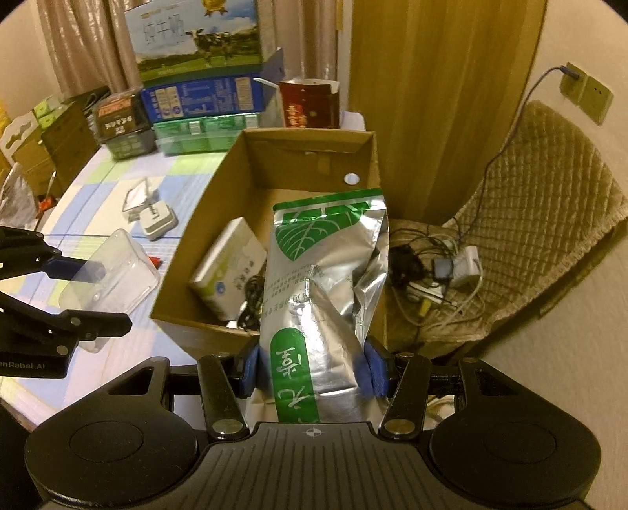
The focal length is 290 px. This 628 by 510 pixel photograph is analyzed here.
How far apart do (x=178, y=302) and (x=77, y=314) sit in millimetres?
148

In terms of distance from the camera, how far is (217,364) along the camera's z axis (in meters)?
0.085

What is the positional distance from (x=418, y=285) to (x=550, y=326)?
35.9 cm

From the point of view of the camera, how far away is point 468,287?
0.692 metres

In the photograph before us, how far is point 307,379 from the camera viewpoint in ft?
0.345

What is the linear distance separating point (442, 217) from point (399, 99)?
46.0cm

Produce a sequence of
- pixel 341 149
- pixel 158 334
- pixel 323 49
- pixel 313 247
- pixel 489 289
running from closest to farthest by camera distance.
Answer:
1. pixel 313 247
2. pixel 158 334
3. pixel 341 149
4. pixel 489 289
5. pixel 323 49

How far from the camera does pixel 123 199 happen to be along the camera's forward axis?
1.669 feet

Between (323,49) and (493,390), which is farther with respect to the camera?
(323,49)

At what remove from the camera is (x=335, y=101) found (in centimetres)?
46.0

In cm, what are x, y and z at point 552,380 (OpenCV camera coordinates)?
(55.3, 24.9, 46.7)

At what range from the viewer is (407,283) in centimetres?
71.2

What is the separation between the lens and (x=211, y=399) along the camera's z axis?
0.216 ft

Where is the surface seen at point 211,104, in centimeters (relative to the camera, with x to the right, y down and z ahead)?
(-19.5, -32.6, 48.1)

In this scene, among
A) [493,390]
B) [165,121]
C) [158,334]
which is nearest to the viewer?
[493,390]

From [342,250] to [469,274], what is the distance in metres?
0.587

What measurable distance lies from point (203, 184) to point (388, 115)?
484 millimetres

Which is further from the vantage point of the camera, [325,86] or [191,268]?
[325,86]

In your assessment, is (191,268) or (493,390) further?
(191,268)

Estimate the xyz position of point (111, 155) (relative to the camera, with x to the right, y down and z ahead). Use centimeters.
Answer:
(-53.9, -31.3, 61.0)

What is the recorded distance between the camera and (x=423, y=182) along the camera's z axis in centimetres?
82.2

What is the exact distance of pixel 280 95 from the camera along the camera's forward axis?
500mm

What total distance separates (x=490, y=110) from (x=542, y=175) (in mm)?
253
